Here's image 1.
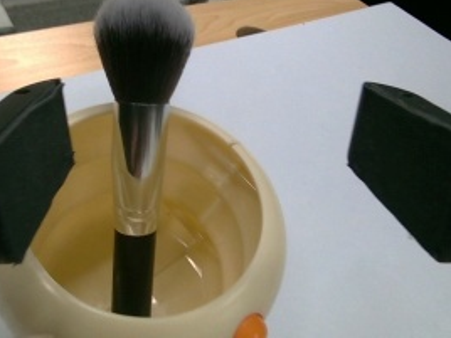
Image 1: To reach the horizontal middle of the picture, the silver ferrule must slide right.
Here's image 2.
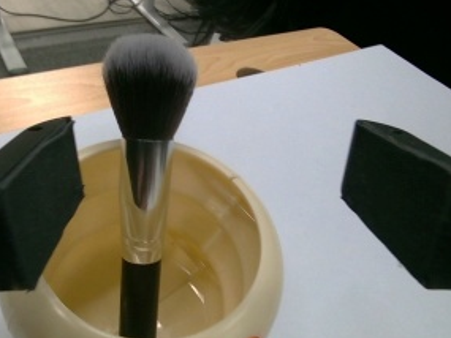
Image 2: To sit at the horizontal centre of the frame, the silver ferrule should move right.
